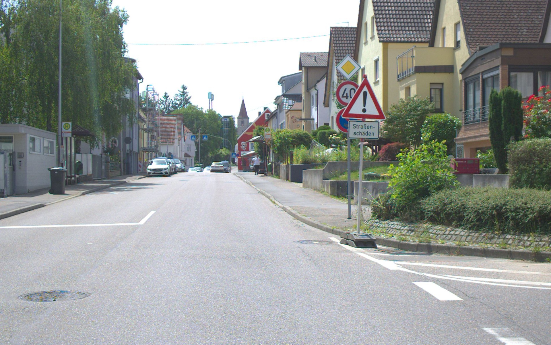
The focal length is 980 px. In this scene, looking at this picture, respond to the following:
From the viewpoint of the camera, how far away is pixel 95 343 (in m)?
7.87

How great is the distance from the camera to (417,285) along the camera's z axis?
1151cm

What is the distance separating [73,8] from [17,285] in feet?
125

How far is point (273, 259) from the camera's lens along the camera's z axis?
14.6 meters

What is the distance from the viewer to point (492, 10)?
141ft

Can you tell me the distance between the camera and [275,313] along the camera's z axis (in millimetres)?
9506

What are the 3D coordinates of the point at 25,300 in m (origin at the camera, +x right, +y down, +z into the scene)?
(-2.58, 1.36, 10.22)

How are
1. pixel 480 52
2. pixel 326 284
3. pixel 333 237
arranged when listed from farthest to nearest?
1. pixel 480 52
2. pixel 333 237
3. pixel 326 284

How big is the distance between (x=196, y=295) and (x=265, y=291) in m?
0.86

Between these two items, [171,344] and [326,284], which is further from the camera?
[326,284]

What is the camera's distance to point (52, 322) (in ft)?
29.3

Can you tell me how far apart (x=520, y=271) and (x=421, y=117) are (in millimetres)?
30895

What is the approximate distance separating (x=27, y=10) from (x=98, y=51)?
3.95 meters

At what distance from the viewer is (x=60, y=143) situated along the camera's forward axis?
156 ft

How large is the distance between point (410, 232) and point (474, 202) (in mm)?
1478

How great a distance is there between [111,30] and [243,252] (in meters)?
38.8

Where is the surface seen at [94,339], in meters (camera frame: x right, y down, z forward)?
(-1.46, 1.38, 8.04)

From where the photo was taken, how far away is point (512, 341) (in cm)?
804

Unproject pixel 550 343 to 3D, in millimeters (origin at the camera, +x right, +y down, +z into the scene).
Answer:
(2230, 1391, 7918)

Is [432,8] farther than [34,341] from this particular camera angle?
Yes

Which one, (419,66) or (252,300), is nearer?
(252,300)

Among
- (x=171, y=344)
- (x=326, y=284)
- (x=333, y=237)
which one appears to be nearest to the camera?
(x=171, y=344)

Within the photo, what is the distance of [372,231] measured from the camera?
725 inches
